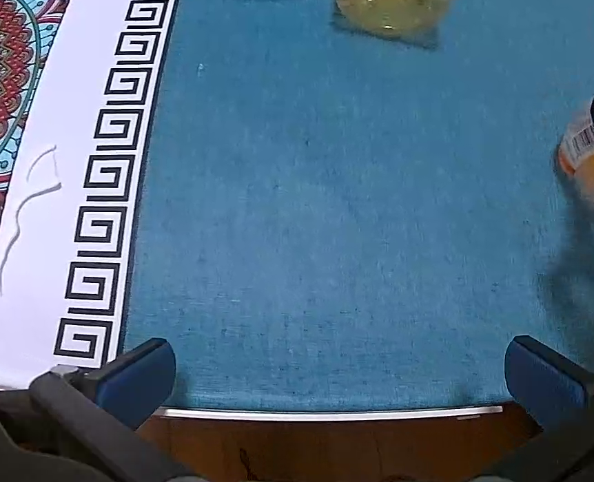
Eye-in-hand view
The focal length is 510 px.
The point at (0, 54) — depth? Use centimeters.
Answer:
about 22.8 cm
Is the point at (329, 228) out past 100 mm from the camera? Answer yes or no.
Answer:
yes
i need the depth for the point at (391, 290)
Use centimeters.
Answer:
about 20.6 cm
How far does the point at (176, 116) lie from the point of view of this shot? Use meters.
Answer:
about 0.226 m
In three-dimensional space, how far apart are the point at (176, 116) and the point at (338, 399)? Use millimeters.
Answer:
about 141 mm
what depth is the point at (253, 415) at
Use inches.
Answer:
about 7.0 in
